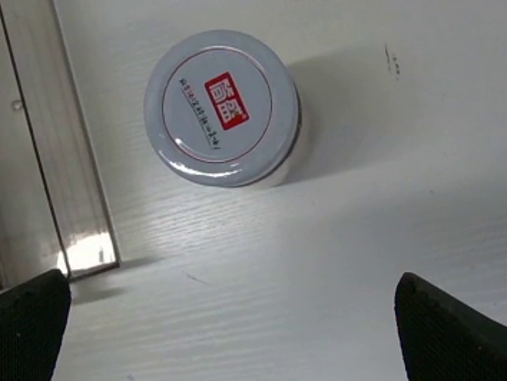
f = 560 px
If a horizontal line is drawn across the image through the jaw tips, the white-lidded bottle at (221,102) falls above it.
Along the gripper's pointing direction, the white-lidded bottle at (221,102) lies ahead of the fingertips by 0.092 m.
